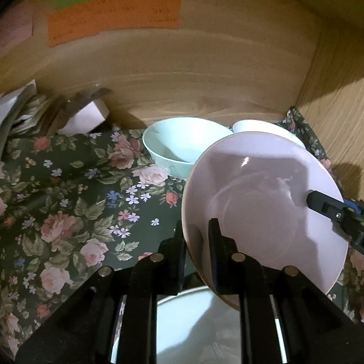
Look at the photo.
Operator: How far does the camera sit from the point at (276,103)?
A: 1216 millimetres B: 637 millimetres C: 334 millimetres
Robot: C: 334 millimetres
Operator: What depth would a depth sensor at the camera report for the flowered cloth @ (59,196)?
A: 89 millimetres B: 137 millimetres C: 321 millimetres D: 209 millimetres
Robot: D: 209 millimetres
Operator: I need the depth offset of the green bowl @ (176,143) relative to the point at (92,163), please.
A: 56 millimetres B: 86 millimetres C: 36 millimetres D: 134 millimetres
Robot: B: 86 millimetres
